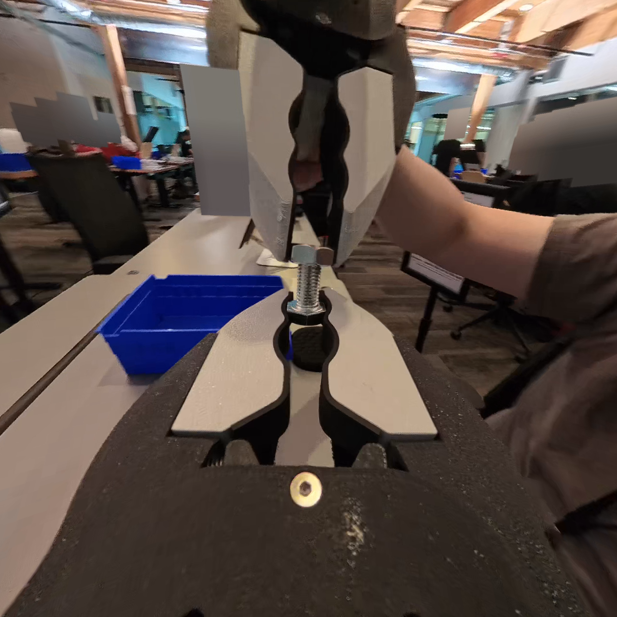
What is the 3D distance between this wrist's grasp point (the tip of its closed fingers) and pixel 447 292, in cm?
76.5

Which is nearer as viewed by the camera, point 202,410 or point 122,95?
point 202,410

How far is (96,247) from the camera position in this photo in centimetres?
116.1

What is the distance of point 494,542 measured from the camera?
0.044 metres

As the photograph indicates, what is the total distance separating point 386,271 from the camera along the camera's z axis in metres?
2.868

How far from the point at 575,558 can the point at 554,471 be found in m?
0.077

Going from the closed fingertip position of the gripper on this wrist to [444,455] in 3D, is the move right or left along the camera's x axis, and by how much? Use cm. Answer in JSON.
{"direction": "right", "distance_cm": 3.2}

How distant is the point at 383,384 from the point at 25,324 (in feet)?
2.542

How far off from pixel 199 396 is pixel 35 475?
1.343 feet

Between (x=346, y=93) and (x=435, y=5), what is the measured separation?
700.4 cm

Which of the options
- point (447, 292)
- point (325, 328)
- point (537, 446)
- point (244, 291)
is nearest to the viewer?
point (325, 328)

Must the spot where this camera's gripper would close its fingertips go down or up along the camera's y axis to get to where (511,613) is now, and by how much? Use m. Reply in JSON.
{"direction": "down", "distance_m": 0.051}

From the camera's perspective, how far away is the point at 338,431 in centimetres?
7.2

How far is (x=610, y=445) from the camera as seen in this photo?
0.265 m

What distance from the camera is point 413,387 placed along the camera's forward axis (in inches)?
2.98

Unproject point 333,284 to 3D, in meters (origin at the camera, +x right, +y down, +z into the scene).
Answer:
(0.077, -0.075, 0.816)

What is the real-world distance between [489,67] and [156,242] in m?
7.036

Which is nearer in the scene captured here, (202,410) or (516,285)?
(202,410)

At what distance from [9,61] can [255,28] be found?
7821 mm

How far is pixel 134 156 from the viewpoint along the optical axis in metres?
3.728

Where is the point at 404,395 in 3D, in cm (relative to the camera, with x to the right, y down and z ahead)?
(2.7, 2.5, 7.3)

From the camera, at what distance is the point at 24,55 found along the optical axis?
4515 millimetres

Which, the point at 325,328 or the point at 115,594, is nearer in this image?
the point at 115,594

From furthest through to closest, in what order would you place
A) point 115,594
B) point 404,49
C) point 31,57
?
point 31,57, point 404,49, point 115,594

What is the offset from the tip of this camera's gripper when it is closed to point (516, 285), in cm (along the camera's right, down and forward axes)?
(26.4, -2.1, 18.4)

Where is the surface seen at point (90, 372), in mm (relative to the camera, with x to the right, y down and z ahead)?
(-373, 110, 442)

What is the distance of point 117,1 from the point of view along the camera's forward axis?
4.080 metres
